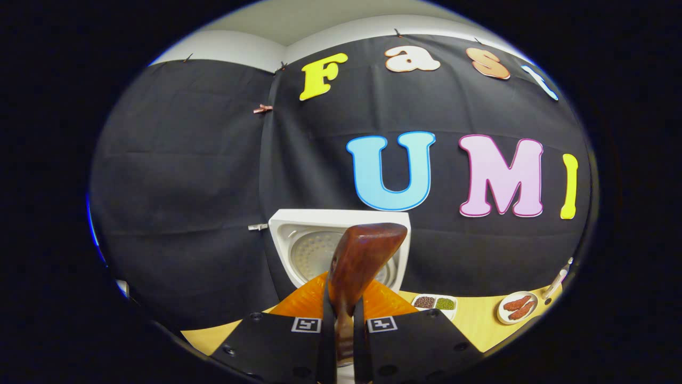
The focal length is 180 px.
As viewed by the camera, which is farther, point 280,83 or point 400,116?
point 280,83

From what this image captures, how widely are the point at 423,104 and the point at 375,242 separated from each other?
682mm

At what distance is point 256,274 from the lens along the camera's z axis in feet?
2.941

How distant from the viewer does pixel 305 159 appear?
2.535 feet

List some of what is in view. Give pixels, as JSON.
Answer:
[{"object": "cooker lid", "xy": [299, 250]}, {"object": "table", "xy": [479, 326]}]

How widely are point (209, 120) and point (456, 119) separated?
1.219m

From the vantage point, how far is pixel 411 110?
0.543m

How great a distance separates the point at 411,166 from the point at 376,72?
52.0cm

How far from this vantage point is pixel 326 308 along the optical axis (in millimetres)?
81

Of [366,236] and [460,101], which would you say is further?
[460,101]

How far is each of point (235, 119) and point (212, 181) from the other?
45.9 cm

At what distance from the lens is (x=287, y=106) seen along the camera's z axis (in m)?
0.817

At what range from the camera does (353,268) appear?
0.261 feet

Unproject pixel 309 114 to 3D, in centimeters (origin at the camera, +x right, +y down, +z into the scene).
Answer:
(-15.8, -45.9, 75.0)

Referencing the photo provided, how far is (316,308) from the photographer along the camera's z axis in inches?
3.18

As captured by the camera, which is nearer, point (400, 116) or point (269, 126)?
point (400, 116)

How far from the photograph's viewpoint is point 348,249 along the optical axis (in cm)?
7.9

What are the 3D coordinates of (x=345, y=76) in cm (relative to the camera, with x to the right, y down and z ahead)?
(1.9, -66.0, 63.9)
